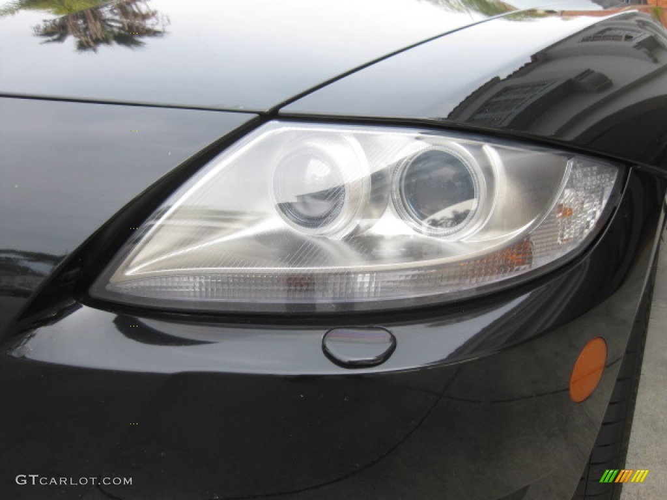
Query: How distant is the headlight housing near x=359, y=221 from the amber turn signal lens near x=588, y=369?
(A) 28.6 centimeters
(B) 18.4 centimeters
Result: (A)
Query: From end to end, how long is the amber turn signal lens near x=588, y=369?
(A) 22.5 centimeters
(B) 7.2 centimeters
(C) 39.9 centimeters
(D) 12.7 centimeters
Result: (B)
